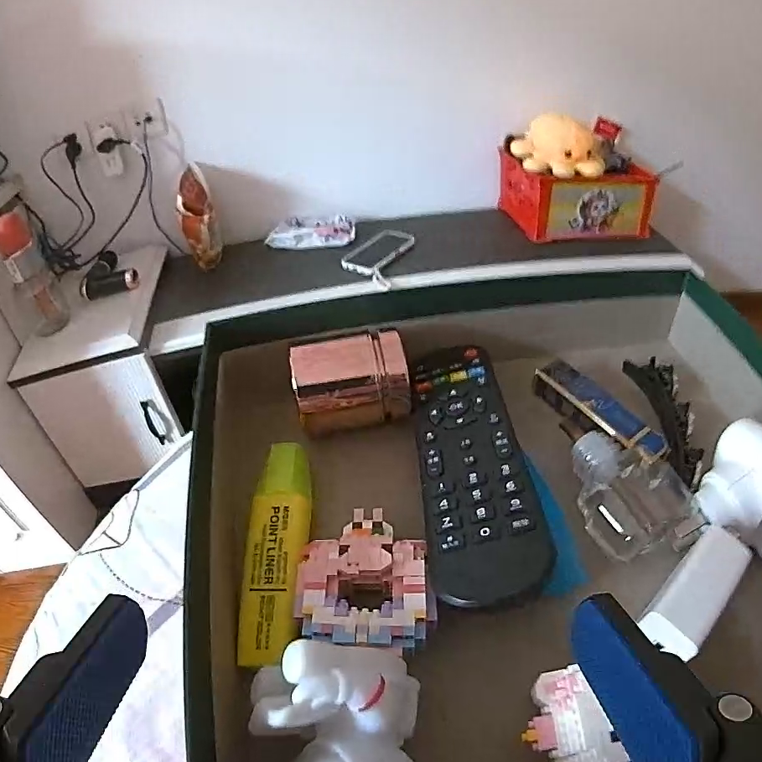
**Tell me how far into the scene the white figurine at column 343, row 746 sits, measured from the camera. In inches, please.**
5.0 in

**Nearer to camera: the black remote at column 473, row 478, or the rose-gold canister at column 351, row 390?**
the black remote

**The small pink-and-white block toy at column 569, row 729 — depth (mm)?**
134 mm

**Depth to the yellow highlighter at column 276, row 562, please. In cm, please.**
19.7 cm

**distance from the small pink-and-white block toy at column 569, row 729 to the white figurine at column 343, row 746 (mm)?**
71 mm

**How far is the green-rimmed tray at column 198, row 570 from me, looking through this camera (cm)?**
16.0 cm

